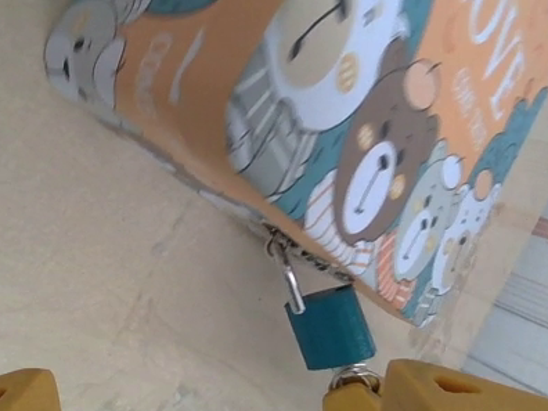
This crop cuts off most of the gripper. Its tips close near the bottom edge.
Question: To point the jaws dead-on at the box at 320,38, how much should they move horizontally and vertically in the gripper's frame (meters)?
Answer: 0.019 m right, 0.052 m up

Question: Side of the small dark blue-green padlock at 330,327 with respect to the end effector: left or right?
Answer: right

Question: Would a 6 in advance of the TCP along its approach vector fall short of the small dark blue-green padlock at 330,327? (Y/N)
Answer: N

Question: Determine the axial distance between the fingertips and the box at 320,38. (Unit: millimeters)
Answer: about 45 mm

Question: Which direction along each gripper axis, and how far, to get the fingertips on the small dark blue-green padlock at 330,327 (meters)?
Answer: 0.037 m right, 0.050 m down, 0.080 m forward

